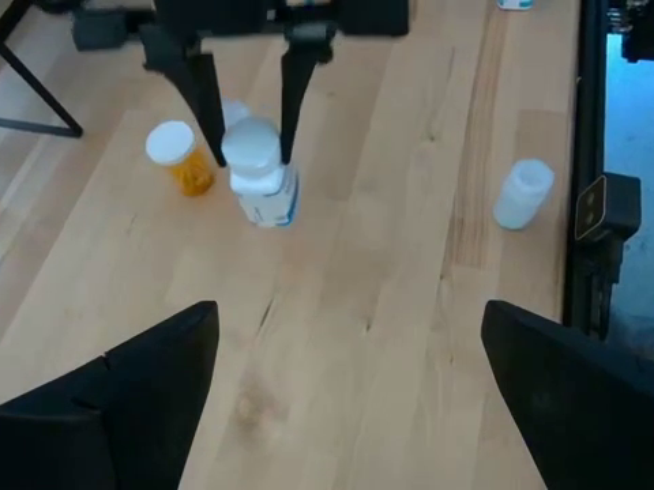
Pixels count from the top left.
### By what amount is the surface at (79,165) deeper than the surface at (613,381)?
414 mm

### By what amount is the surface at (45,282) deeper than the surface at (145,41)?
174 mm

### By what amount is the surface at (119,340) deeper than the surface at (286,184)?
71 mm

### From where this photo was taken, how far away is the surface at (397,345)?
361 mm

